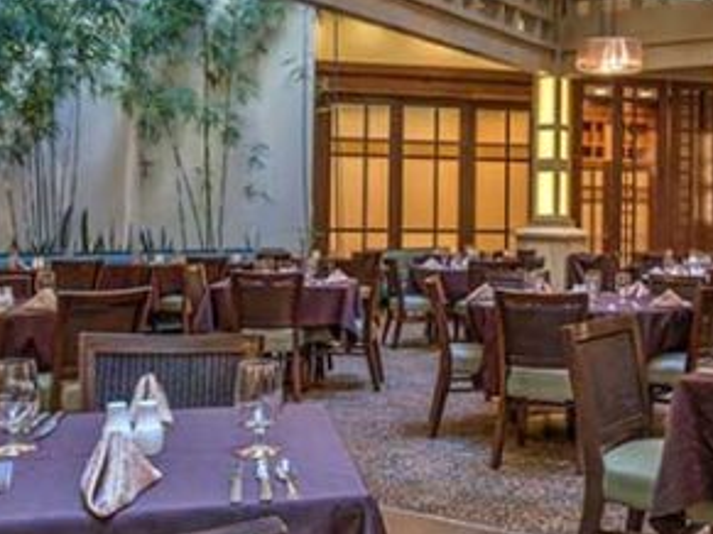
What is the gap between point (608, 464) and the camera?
119 inches

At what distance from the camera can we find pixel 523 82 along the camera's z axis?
12118mm

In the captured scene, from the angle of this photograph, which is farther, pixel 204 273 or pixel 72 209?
pixel 72 209

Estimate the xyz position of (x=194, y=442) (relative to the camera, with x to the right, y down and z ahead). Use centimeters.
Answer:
(-33, 36, 225)

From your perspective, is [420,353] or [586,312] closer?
[586,312]

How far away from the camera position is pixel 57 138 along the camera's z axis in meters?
10.0

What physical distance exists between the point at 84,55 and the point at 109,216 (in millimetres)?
1754

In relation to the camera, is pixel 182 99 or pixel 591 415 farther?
pixel 182 99

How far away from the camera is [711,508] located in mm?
2703

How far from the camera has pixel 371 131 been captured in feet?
39.5

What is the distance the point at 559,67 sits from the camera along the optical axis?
10968 millimetres

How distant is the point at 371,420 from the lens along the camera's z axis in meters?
5.99

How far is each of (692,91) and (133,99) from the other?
260 inches

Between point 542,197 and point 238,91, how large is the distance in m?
3.57

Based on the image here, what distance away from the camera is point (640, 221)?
12037 mm

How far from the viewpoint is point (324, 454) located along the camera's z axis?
2.15m

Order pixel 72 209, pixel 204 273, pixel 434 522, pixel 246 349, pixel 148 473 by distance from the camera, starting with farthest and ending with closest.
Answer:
pixel 72 209 → pixel 204 273 → pixel 434 522 → pixel 246 349 → pixel 148 473

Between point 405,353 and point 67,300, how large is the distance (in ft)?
14.1

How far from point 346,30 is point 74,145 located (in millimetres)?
3482

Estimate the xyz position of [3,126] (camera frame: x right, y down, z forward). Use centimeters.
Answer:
(-314, -131, 954)

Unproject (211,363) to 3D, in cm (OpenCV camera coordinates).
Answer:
(-39, 26, 296)

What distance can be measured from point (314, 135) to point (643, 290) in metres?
6.37

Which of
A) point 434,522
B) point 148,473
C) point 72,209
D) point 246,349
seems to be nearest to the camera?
point 148,473
